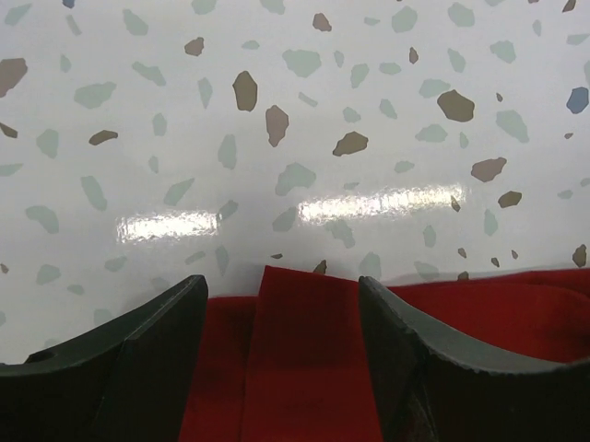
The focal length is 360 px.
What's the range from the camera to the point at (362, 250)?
~188 millimeters
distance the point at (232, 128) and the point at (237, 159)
~16 millimeters
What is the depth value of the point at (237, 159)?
~184 millimeters
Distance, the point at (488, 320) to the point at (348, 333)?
~72 millimeters
